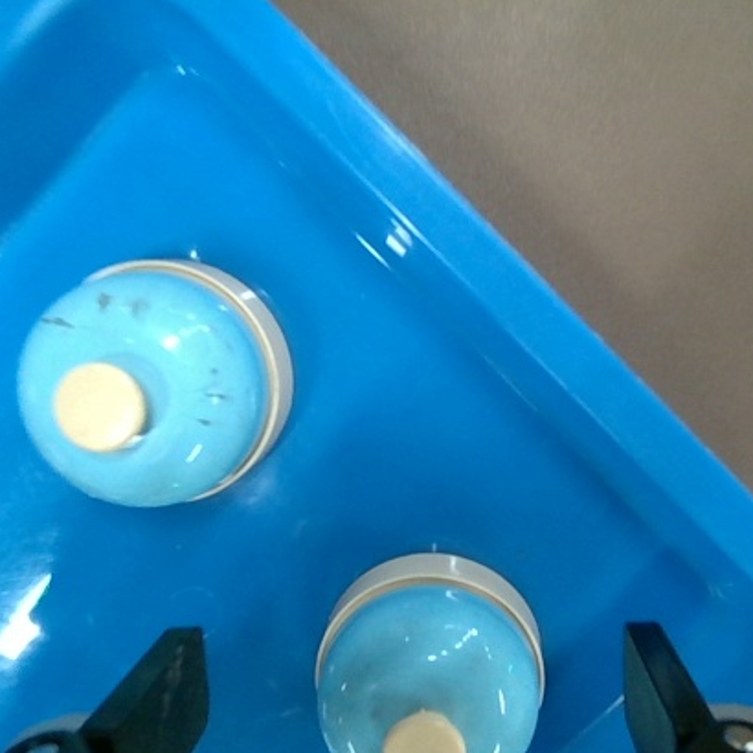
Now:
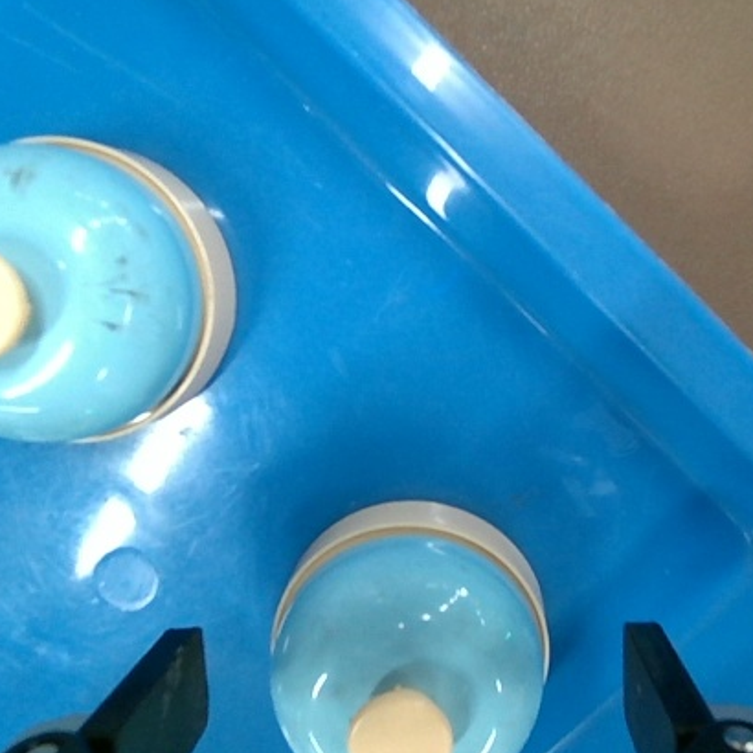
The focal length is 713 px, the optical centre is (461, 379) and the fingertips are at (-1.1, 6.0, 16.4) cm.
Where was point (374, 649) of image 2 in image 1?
[403, 679]
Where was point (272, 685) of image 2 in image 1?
[318, 705]
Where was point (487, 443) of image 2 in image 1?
[495, 506]
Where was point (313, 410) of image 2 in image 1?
[353, 477]
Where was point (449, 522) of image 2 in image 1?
[463, 573]
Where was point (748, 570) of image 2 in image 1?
[710, 612]
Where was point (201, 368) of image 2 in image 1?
[267, 444]
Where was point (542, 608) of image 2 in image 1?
[539, 645]
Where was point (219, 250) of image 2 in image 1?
[282, 348]
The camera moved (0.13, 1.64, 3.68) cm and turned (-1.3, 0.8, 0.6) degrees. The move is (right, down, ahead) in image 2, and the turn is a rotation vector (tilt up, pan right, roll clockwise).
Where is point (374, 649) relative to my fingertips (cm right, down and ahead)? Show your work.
Match in image 1: (403, 679)
Lens distortion: small
Without the rotation = (403, 679) rotated by (1.3, -0.8, -0.6) degrees = (397, 661)
Parallax in x = 397 − 374 = 23 px
Pixels from centre = 397 − 461 = -64 px
Depth = (focal length × move right − pixels from centre × move ahead) / parallax = (713 × 0.13 − (-64) × 3.68) / 23 = (92.69 − (-235.52)) / 23 = 328.21 / 23 = 14.3 cm
Right of the camera = (x − centre x) × depth / focal length = (374 − 461) × 14.3 / 713 = -1.7 cm
Down from the camera = (y − centre y) × depth / focal length = (649 − 379) × 14.3 / 713 = 5.4 cm
Offset = (right, down, depth) − fingertips = (-1.7, 5.4, 14.3) − (-1.1, 6.0, 16.4) = (-0.6, -0.6, -2.1) cm
Between the fingers? yes
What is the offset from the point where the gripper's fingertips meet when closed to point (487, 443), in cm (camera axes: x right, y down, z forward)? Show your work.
Match in image 1: (495, 506)
Lens distortion: small
Without the rotation = (495, 506) rotated by (1.3, -0.8, -0.6) degrees = (486, 489)
Parallax in y = 489 − 443 = 46 px
Pixels from centre = 489 − 379 = 110 px
Depth = (focal length × move down − pixels from centre × move ahead) / parallax = (713 × 1.64 − 110 × 3.68) / 46 = (1169.32 − 404.8) / 46 = 764.52 / 46 = 16.6 cm
Right of the camera = (x − centre x) × depth / focal length = (487 − 461) × 16.6 / 713 = 0.6 cm
Down from the camera = (y − centre y) × depth / focal length = (443 − 379) × 16.6 / 713 = 1.5 cm
Offset = (right, down, depth) − fingertips = (0.6, 1.5, 16.6) − (-1.1, 6.0, 16.4) = (1.7, -4.5, 0.2) cm
Between the fingers? no
